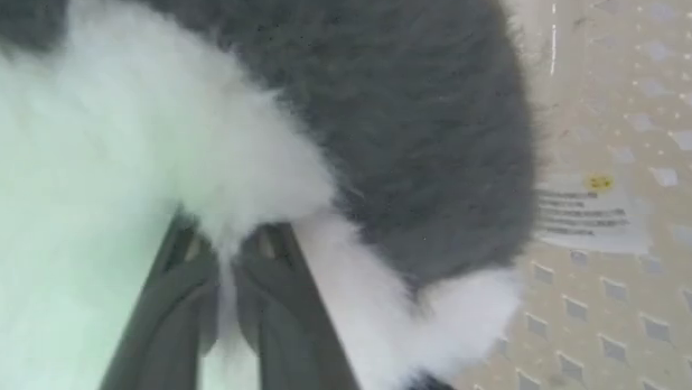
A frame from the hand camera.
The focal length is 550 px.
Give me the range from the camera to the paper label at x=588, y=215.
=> About 8.0 in.
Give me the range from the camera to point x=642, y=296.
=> About 7.0 in.
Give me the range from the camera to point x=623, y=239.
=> About 7.5 in.
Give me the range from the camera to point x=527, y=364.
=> About 6.8 in.
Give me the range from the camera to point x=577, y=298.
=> About 7.3 in.
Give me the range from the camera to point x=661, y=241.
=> About 7.2 in.
